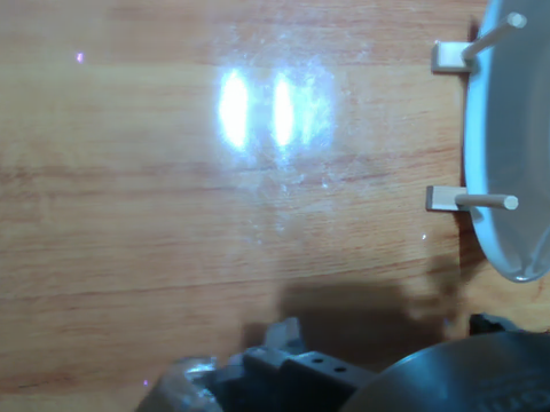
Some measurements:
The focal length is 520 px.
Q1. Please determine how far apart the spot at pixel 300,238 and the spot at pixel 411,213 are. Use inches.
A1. About 3.7 in, straight-line.

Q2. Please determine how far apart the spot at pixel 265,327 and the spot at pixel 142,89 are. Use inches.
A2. About 8.6 in, straight-line.

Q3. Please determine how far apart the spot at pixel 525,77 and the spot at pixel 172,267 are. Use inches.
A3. About 11.9 in, straight-line.

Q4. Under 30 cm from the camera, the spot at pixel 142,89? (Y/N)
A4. N

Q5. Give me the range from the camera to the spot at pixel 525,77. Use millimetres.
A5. Approximately 357 mm.

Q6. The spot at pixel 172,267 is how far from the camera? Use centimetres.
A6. It's 42.9 cm away.

